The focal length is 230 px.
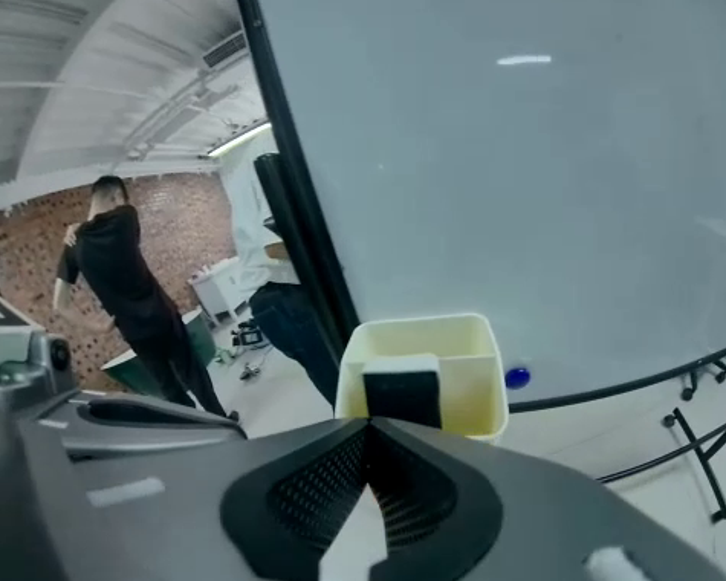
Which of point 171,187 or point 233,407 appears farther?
point 171,187

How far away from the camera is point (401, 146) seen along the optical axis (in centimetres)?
14.9

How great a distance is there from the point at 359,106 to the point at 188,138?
4.339m

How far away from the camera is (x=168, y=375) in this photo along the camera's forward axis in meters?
1.031

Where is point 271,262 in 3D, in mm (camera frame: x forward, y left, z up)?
(606, 249, 79)

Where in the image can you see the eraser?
[401,389]

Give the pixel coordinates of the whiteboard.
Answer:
(566, 147)

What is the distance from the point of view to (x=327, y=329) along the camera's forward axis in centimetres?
21.3

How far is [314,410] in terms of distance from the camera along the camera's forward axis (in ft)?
4.539

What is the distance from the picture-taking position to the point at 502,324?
19.9cm

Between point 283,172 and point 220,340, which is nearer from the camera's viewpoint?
point 283,172

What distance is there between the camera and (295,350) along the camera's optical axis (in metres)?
0.710

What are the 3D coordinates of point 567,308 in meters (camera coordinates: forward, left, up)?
(0.174, -0.193, -0.014)

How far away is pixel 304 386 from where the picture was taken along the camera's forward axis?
161.4cm

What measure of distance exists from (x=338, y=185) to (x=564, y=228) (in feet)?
0.599

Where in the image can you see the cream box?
[474,369]

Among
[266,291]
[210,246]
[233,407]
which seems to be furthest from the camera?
[210,246]

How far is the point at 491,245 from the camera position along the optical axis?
0.169 metres

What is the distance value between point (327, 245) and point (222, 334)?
353.6cm

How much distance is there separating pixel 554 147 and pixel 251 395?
82.63 inches
